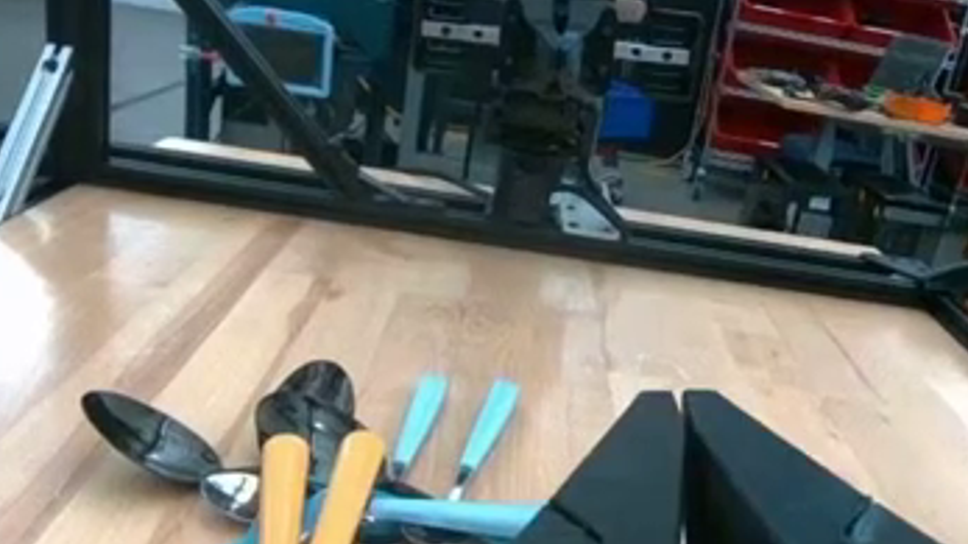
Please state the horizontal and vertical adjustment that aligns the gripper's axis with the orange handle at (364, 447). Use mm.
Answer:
left 108 mm and down 155 mm
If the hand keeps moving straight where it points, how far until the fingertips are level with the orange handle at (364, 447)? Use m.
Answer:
0.247 m
